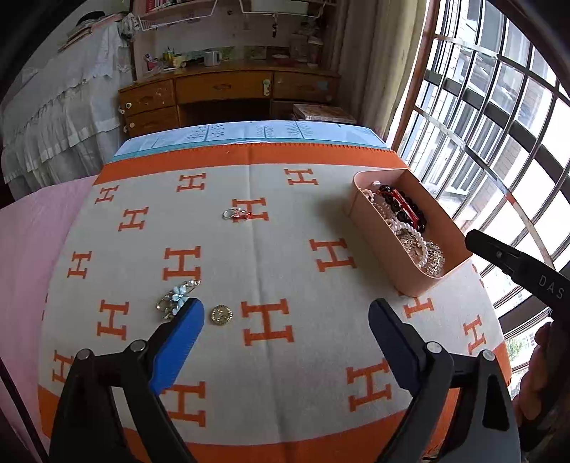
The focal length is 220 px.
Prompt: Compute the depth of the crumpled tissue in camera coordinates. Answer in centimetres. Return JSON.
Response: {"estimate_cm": null}

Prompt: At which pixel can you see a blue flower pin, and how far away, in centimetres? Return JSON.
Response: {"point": [177, 296], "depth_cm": 18.7}

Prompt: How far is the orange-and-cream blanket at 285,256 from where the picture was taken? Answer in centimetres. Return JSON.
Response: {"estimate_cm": 24.6}

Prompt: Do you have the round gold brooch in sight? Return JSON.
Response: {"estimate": true}

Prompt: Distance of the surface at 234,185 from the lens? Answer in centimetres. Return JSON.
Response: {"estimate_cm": 31.5}

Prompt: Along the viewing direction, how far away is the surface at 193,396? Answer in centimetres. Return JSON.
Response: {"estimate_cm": 14.7}

